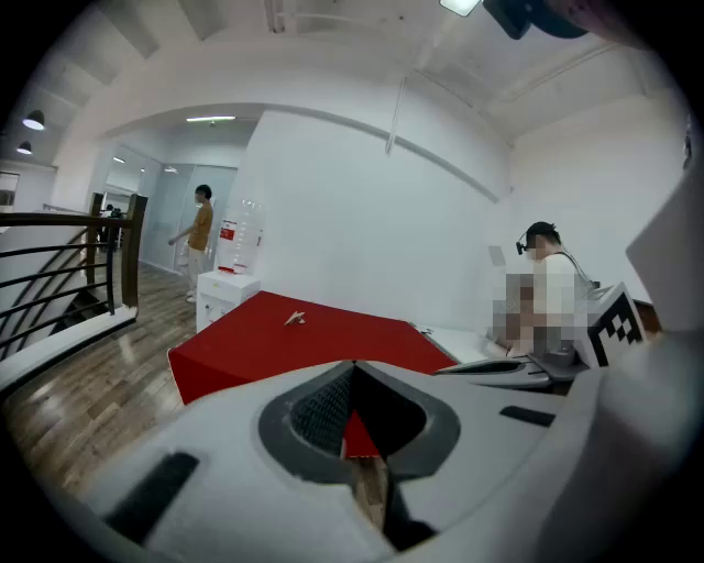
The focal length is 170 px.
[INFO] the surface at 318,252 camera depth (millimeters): 1126
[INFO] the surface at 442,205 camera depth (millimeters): 1224
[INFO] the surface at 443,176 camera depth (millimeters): 1199
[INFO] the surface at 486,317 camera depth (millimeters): 1459
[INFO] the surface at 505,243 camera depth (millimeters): 1394
